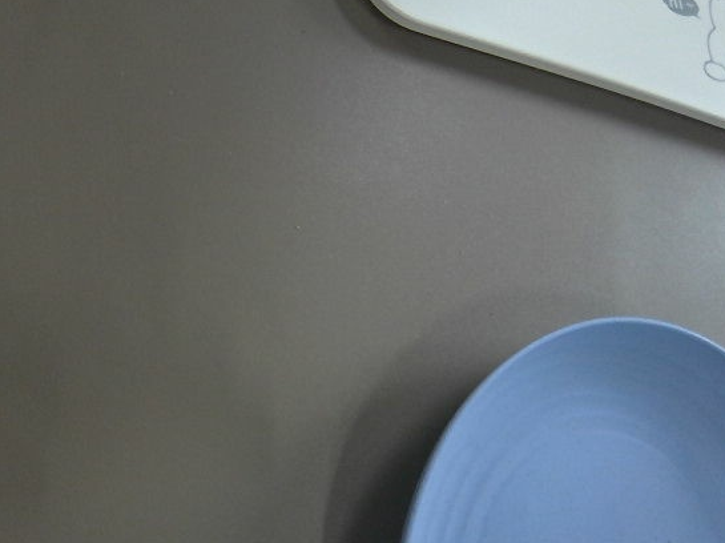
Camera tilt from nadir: 26°
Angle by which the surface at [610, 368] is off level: 32°
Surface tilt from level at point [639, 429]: 10°
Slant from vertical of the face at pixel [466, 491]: 68°
